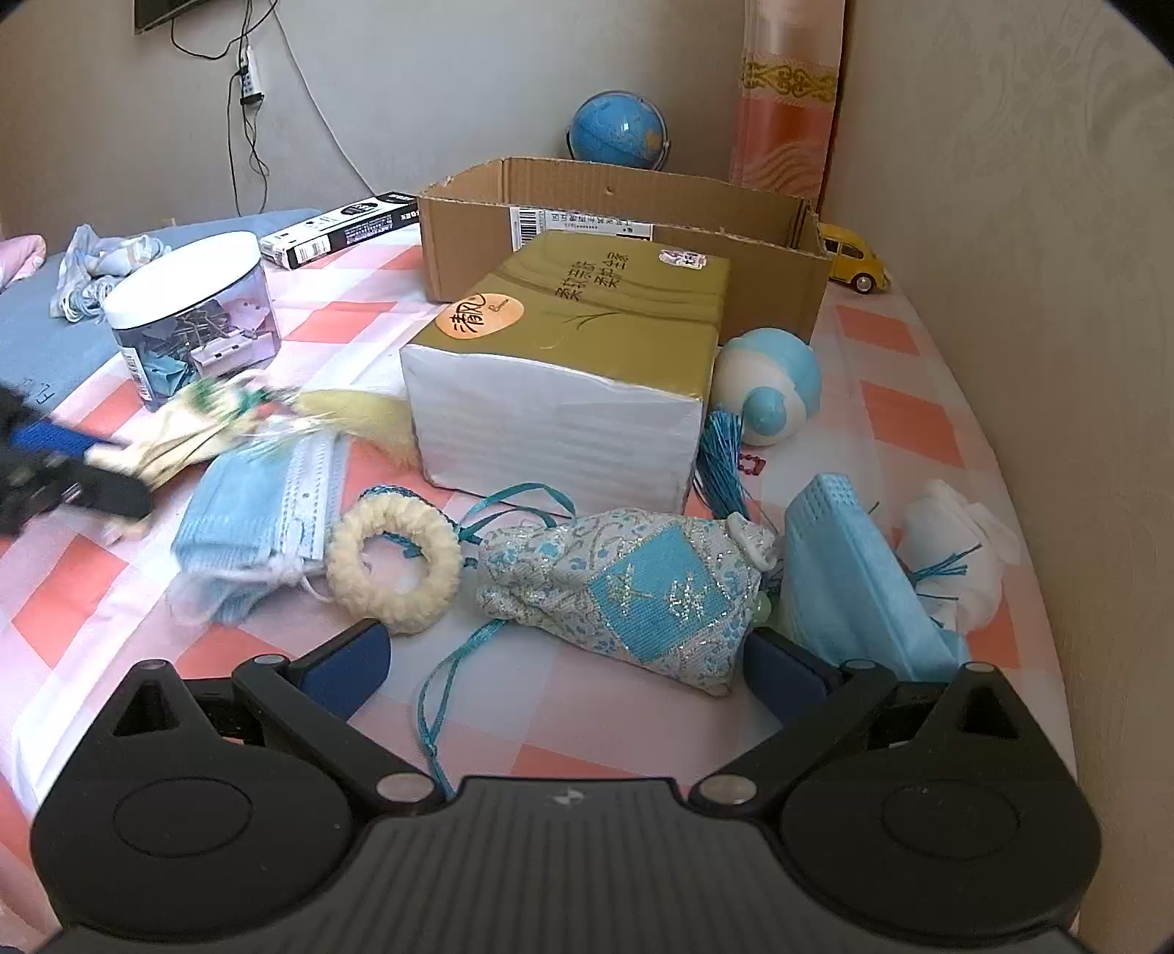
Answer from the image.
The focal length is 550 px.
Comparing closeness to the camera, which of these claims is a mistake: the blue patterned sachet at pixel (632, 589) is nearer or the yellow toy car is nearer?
The yellow toy car is nearer
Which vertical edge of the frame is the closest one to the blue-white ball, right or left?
Right
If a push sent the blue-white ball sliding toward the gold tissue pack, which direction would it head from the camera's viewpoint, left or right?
Left
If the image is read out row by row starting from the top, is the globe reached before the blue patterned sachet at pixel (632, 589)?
Yes
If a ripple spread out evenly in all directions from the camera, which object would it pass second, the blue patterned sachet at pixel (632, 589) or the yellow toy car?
The yellow toy car
